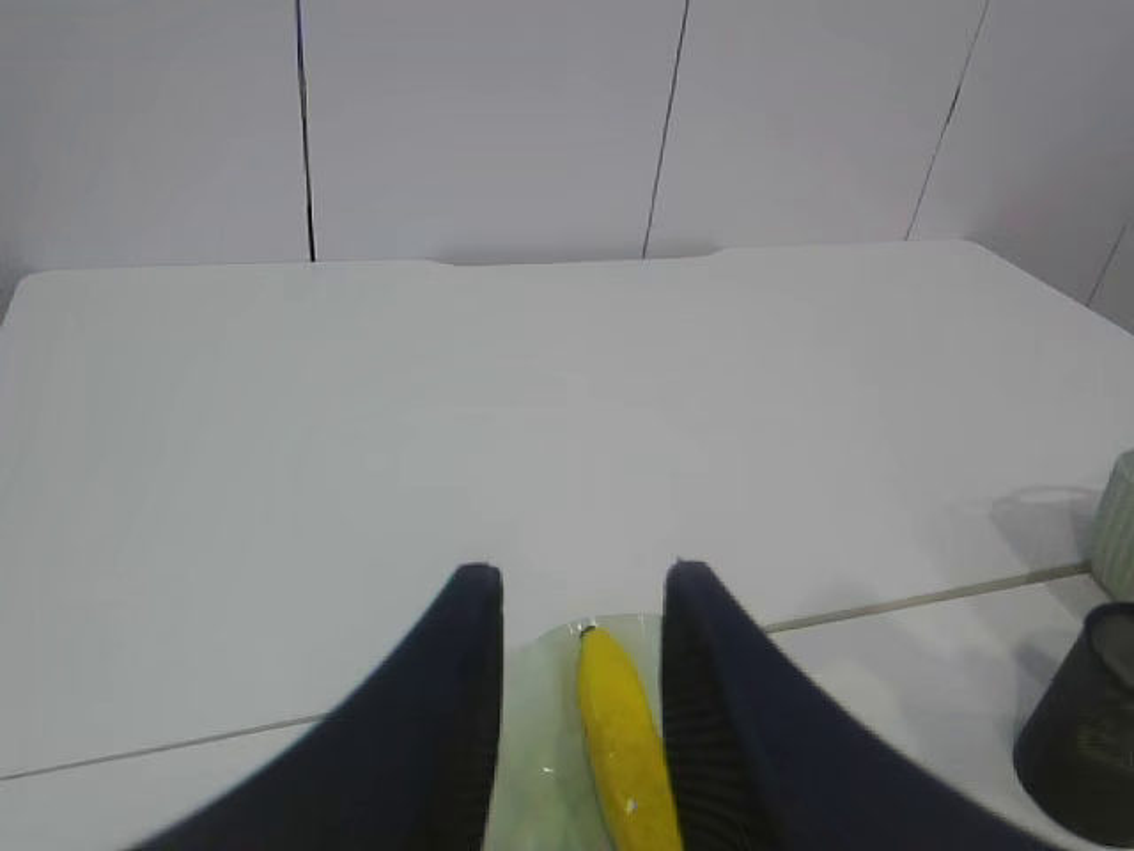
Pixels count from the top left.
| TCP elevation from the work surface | 13.3 inches |
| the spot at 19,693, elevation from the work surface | 0.0 inches |
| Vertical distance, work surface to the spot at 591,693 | 1.9 inches |
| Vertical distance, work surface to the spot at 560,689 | 1.5 inches |
